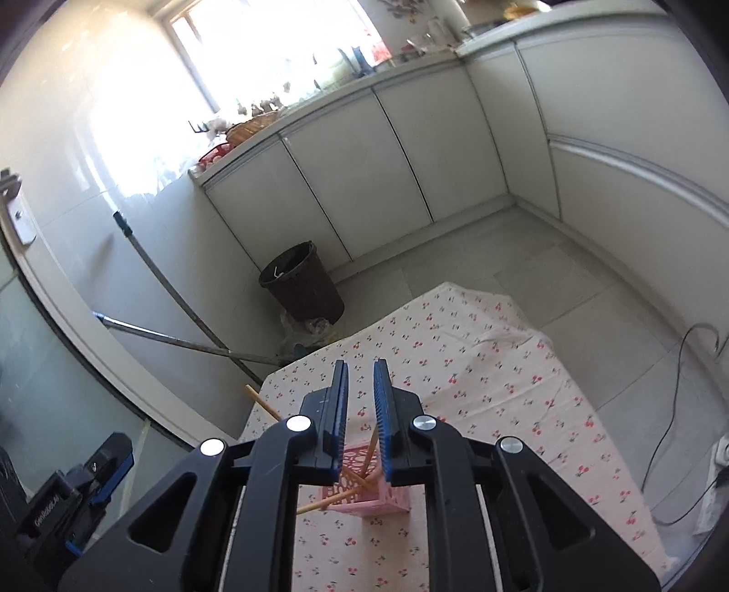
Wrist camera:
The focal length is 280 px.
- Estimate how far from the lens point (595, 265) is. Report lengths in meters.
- I'd estimate 0.684 m.
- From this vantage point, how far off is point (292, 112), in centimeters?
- That's 86.4 cm.
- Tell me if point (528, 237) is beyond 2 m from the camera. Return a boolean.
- False
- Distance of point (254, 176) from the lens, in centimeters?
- Roughly 100.0 cm from the viewpoint.
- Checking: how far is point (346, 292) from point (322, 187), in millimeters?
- About 471 mm, straight-line.
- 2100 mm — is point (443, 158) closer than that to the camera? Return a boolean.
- True
